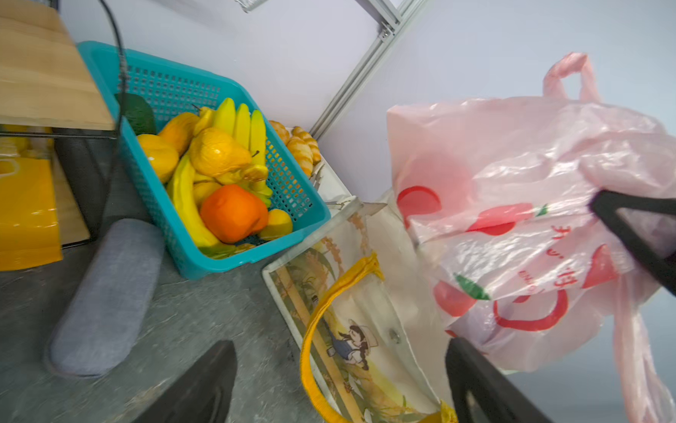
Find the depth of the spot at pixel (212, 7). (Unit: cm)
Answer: 42.8
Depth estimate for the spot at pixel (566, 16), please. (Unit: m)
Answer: 0.504
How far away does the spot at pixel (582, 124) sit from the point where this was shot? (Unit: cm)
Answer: 19.9
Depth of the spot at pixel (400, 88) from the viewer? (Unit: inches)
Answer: 27.4
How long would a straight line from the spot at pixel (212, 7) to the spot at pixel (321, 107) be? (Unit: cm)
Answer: 39.5
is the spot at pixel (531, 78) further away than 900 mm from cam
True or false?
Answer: false
